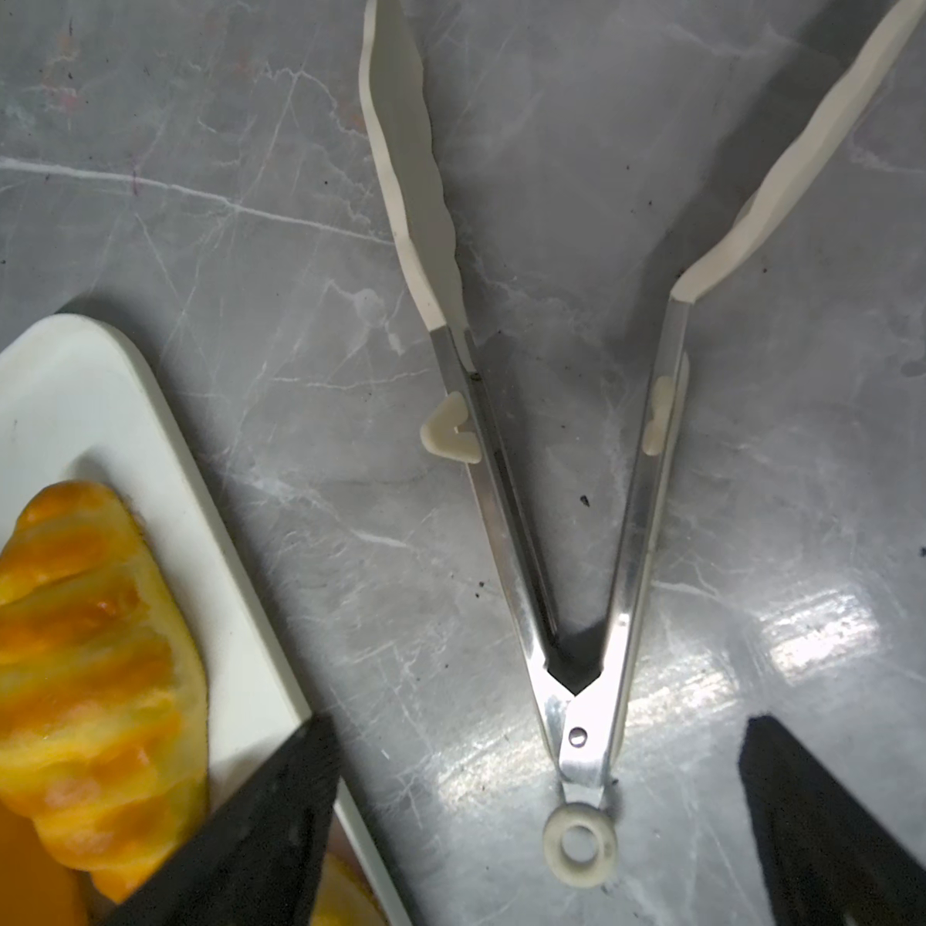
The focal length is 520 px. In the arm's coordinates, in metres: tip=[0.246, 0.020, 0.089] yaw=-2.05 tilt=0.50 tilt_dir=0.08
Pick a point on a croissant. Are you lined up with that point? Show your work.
Croissant: at (82, 666)
Spot straight below the gripper: (595, 598)
Gap right in the image ≈ -0.164 m
Gap up in the image ≈ -0.021 m
Image right, in the arm's axes = (cos(yaw), sin(yaw)) = (cos(-2.05), sin(-2.05)) = (-0.461, -0.887)
Image up, in the arm's axes = (-sin(yaw), cos(yaw)) = (0.887, -0.461)
Move = gap right × image right + gap up × image up = -0.164 × (-0.461, -0.887) + (-0.021) × (0.887, -0.461) = (0.057, 0.155) m
Target = tip + move = (0.246, 0.020) + (0.057, 0.155) = (0.303, 0.175) m
Length of the move = √(0.057² + 0.155²) = 0.165 m
Lined up (within 0.02 m)? 0.165 ≥ 0.02, so no
